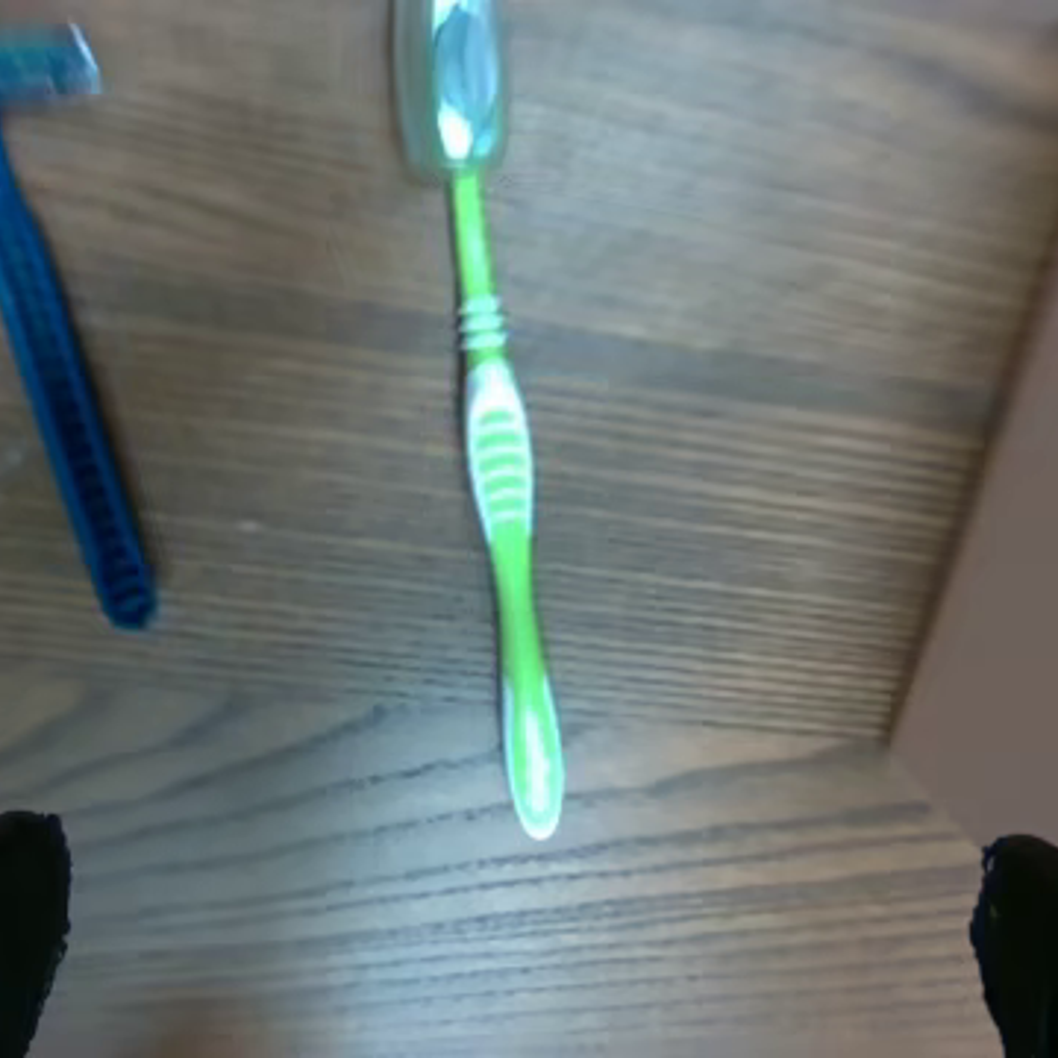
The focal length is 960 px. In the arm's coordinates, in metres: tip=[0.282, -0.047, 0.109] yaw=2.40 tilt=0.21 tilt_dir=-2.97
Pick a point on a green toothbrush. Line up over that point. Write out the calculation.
Green toothbrush: at (492, 468)
Spot straight below the gripper: (444, 523)
Offset right in the picture ~ 0.009 m
Offset up in the picture ~ 0.015 m
Picture right, in the arm's axes = (cos(yaw), sin(yaw)) = (cos(2.40), sin(2.40)) = (-0.737, 0.675)
Picture up, in the arm's axes = (-sin(yaw), cos(yaw)) = (-0.675, -0.737)
Move = offset right * picture right + offset up * picture up = 0.009 * (-0.737, 0.675) + 0.015 * (-0.675, -0.737) = (-0.017, -0.005) m
Goal = tip + move = (0.282, -0.047) + (-0.017, -0.005) = (0.265, -0.052) m
Length of the move = sqrt((-0.017)**2 + (-0.005)**2) = 0.018 m
Already lined up (within 0.02 m)? 0.018 < 0.02, so yes
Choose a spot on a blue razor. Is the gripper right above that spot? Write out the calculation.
Blue razor: at (45, 351)
Spot straight below the gripper: (444, 523)
Offset right in the picture ~ -0.078 m
Offset up in the picture ~ 0.040 m
Picture right, in the arm's axes = (cos(yaw), sin(yaw)) = (cos(2.40), sin(2.40)) = (-0.737, 0.675)
Picture up, in the arm's axes = (-sin(yaw), cos(yaw)) = (-0.675, -0.737)
Move = offset right * picture right + offset up * picture up = -0.078 * (-0.737, 0.675) + 0.040 * (-0.675, -0.737) = (0.030, -0.082) m
Goal = tip + move = (0.282, -0.047) + (0.030, -0.082) = (0.312, -0.129) m
Length of the move = sqrt(0.030**2 + (-0.082)**2) = 0.087 m
Lined up (within 0.02 m)? 0.087 >= 0.02, so no
